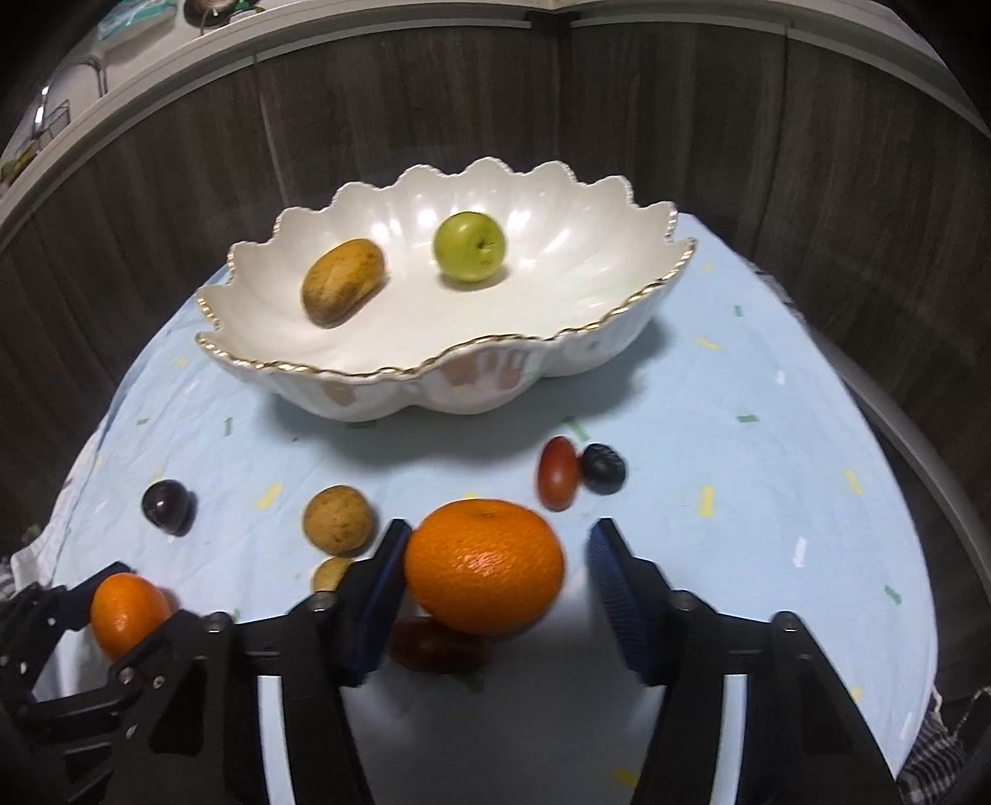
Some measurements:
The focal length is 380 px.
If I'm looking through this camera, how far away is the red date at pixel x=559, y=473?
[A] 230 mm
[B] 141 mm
[B]

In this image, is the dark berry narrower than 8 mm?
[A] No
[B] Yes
[A]

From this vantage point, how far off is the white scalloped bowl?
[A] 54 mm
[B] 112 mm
[B]

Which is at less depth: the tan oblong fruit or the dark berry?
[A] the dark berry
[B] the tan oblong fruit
[A]

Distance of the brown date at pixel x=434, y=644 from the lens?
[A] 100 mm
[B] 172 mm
[A]

